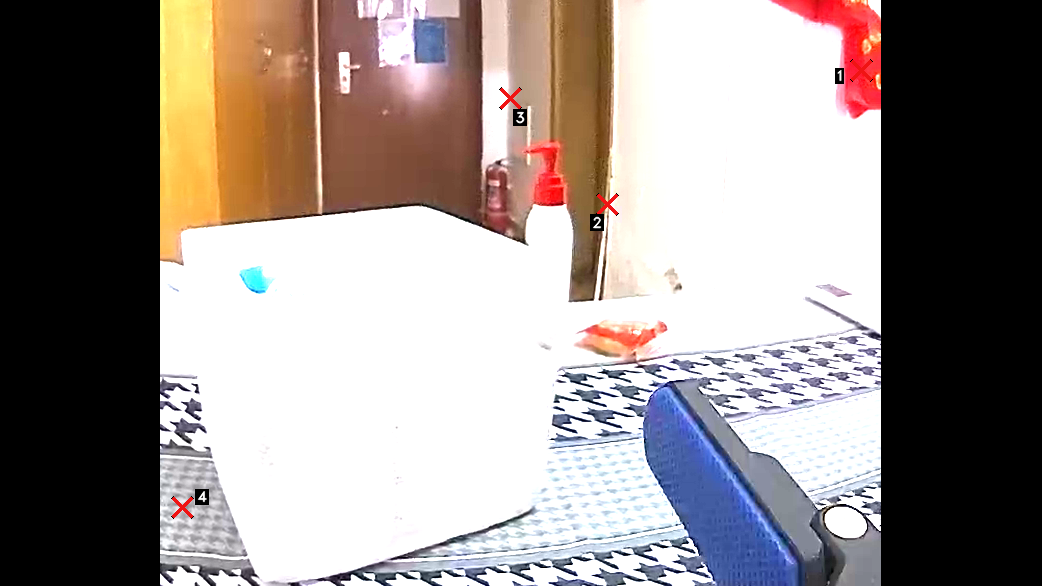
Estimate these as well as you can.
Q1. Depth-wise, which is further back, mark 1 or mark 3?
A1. mark 3

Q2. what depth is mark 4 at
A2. 0.35 metres

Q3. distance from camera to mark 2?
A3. 2.41 metres

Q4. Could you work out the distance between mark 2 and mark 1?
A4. 1.13 metres

